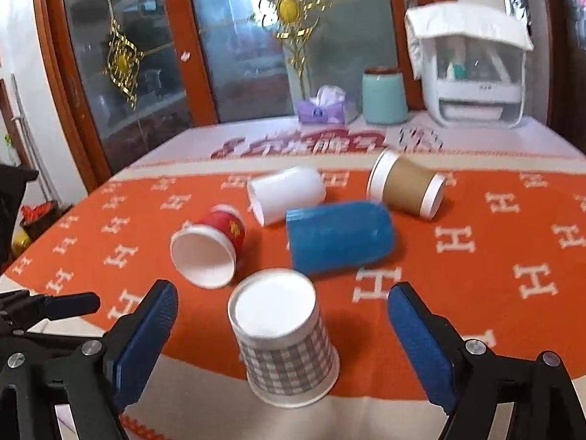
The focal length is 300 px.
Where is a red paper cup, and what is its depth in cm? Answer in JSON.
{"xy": [206, 250], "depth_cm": 30.4}
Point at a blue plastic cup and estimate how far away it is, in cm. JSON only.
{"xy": [330, 237], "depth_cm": 27.5}
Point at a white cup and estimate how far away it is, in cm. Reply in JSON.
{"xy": [292, 188], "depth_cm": 37.9}
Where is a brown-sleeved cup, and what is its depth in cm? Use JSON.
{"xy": [400, 184], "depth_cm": 33.7}
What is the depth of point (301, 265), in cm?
27.7
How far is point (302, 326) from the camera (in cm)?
15.5
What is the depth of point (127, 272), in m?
0.356
